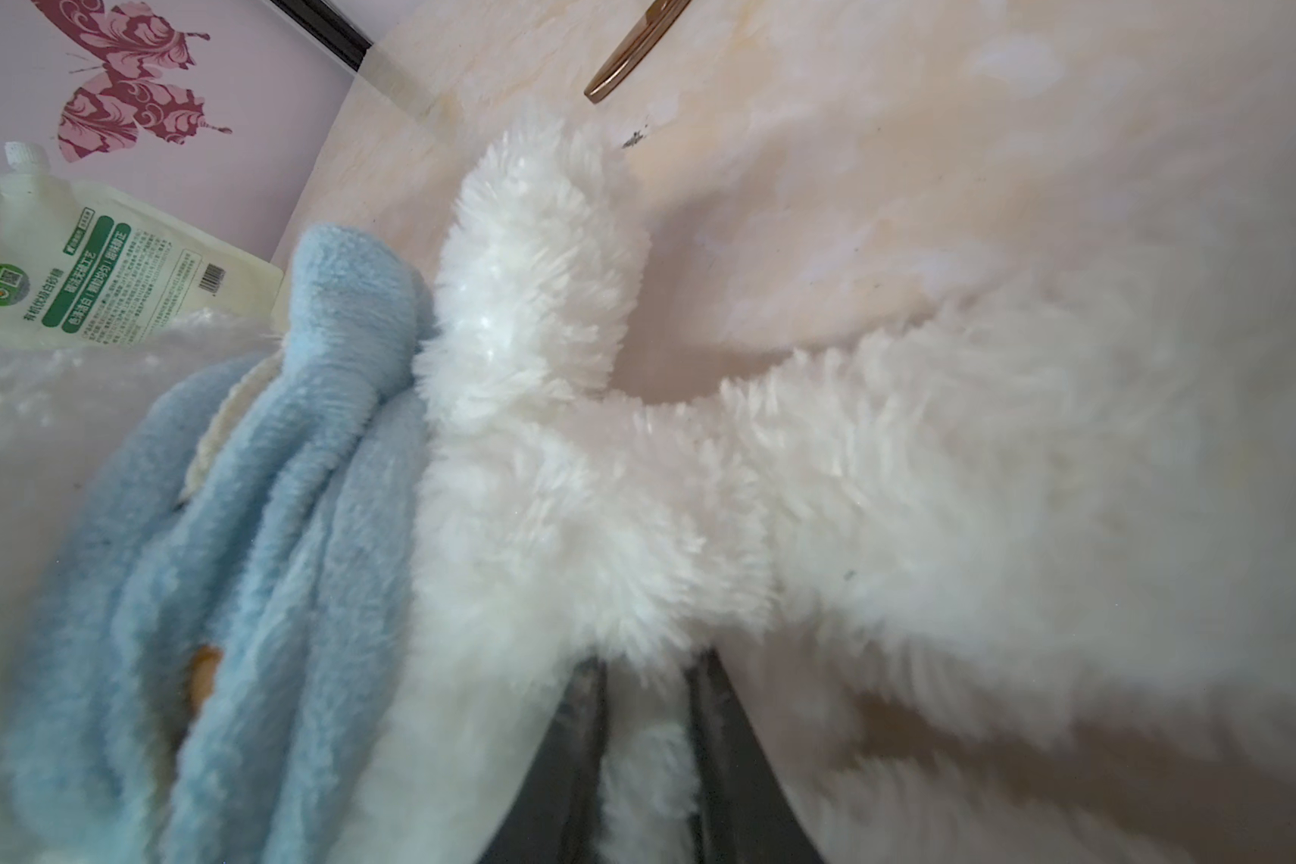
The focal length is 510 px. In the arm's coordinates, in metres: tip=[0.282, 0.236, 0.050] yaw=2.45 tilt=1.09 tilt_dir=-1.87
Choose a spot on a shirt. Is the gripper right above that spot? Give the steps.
Shirt: pixel (270, 506)
Going straight down, the gripper lands at: (640, 677)
Offset right in the image ~ -0.058 m
Offset up in the image ~ 0.029 m
Image right, in the arm's axes = (cos(yaw), sin(yaw)) = (cos(2.45), sin(2.45)) = (-0.770, 0.638)
Image up, in the arm's axes = (-sin(yaw), cos(yaw)) = (-0.638, -0.770)
Move = offset right * image right + offset up * image up = -0.058 * (-0.770, 0.638) + 0.029 * (-0.638, -0.770) = (0.026, -0.059) m
Goal = tip + move = (0.282, 0.236) + (0.026, -0.059) = (0.308, 0.177) m
Distance to move = sqrt(0.026**2 + (-0.059)**2) = 0.064 m
Lined up (within 0.02 m)? 0.064 >= 0.02, so no
